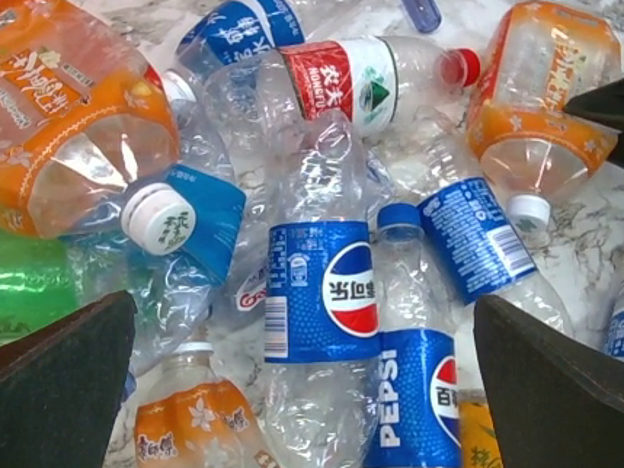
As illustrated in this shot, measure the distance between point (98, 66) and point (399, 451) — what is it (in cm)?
26.7

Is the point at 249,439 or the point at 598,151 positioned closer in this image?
the point at 249,439

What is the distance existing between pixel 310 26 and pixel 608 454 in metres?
0.45

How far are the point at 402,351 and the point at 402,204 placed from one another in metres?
0.11

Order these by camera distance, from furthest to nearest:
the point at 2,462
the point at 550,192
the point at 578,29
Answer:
the point at 578,29, the point at 550,192, the point at 2,462

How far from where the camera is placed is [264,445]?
1.001 feet

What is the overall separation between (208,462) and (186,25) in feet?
1.06

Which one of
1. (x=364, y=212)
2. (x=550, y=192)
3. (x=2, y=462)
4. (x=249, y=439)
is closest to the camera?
(x=2, y=462)

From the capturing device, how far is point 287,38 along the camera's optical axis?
0.40 m

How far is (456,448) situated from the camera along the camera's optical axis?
0.31m

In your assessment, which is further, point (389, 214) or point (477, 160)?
point (477, 160)

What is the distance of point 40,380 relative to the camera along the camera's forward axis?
0.336 ft

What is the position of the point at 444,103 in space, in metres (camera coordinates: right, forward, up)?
(0.111, 0.472, 0.109)

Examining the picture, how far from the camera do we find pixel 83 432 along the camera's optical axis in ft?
0.39

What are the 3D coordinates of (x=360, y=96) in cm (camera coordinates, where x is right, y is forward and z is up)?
(3.3, 38.9, 9.4)

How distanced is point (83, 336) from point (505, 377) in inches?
3.55

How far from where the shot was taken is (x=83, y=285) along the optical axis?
28.6cm

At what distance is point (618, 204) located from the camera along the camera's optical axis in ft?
1.60

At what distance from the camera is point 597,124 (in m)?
0.40

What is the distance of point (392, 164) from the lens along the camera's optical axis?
44.0 cm

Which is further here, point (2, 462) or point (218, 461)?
point (218, 461)

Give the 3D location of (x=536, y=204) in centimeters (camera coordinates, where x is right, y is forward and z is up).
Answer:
(16.2, 40.7, 2.2)

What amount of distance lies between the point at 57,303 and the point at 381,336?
0.581ft
